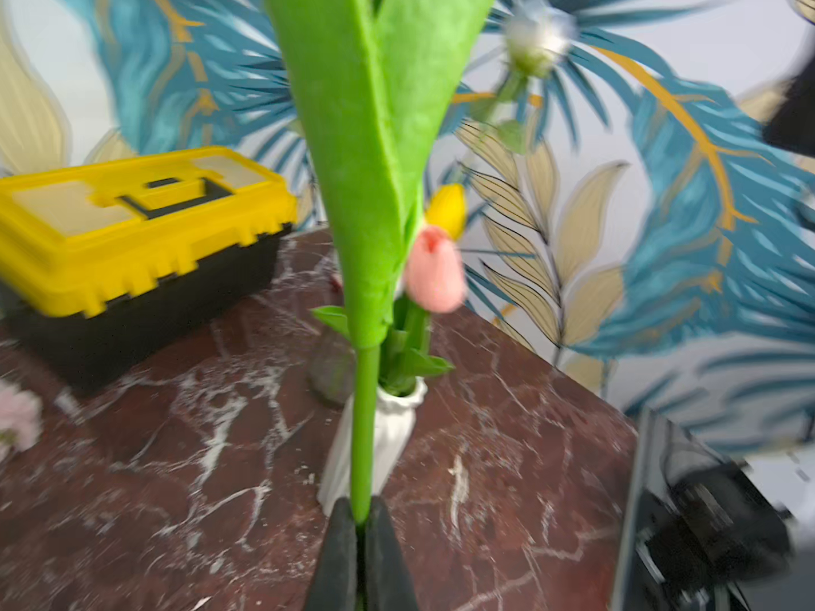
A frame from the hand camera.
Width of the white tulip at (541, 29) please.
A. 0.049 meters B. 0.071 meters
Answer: B
